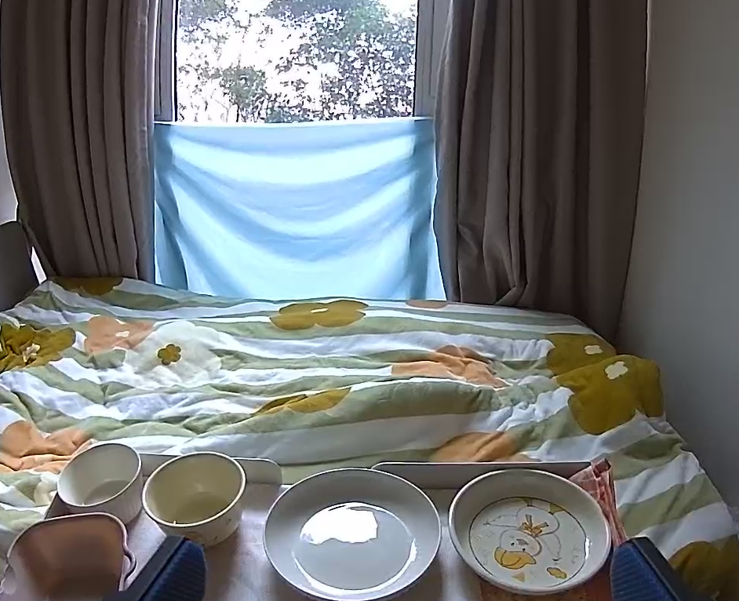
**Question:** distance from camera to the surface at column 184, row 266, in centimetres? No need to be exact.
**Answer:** Approx. 169 cm

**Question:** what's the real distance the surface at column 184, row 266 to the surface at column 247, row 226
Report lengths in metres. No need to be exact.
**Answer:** Approx. 0.30 m

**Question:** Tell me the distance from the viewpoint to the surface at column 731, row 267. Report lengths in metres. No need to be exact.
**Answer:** Approx. 0.85 m

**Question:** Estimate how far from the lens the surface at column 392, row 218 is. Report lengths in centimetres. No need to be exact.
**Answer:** Approx. 162 cm

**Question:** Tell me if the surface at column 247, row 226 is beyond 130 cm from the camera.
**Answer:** Yes

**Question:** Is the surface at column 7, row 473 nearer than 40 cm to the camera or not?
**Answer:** No

